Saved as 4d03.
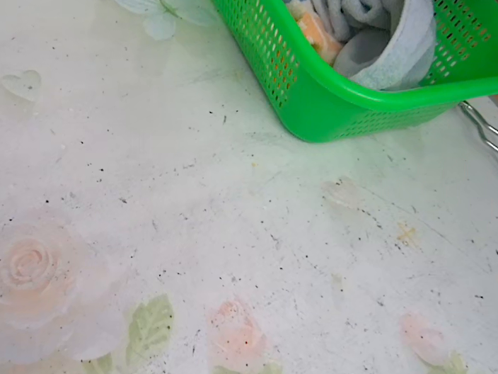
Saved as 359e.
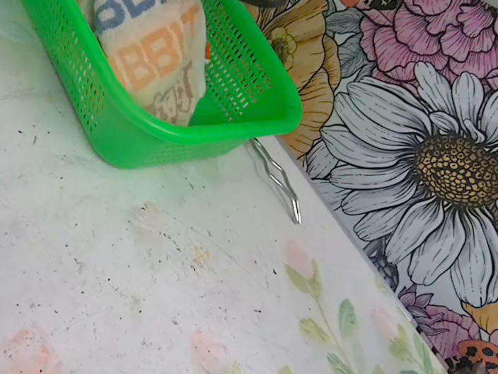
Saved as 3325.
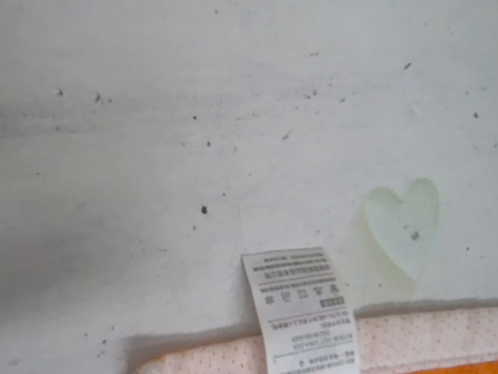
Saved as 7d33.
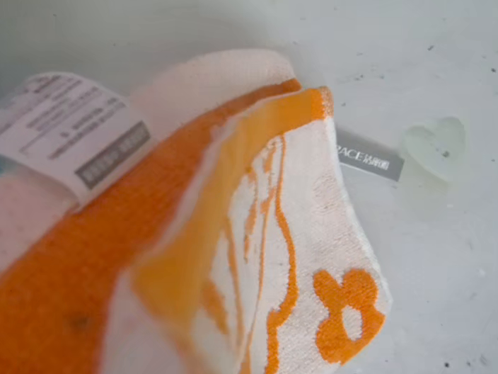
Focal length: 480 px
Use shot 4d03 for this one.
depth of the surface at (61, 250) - 31.9 cm
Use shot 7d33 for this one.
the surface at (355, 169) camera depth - 28.1 cm
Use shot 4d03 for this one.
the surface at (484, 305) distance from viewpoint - 45.3 cm
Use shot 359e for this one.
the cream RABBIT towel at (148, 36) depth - 47.2 cm
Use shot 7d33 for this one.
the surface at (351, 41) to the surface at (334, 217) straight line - 9.9 cm
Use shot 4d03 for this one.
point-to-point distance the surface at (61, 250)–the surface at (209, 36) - 27.8 cm
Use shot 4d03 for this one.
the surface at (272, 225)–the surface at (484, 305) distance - 19.7 cm
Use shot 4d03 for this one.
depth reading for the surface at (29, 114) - 36.6 cm
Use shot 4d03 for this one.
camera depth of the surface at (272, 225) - 40.7 cm
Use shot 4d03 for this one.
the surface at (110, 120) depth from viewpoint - 39.6 cm
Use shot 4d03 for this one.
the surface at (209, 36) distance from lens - 50.3 cm
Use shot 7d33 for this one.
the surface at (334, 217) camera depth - 25.0 cm
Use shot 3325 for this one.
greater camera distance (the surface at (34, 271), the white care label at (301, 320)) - The white care label at (301, 320)
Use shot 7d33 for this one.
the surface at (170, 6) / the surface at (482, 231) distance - 20.9 cm
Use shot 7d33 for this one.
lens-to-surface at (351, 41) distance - 28.7 cm
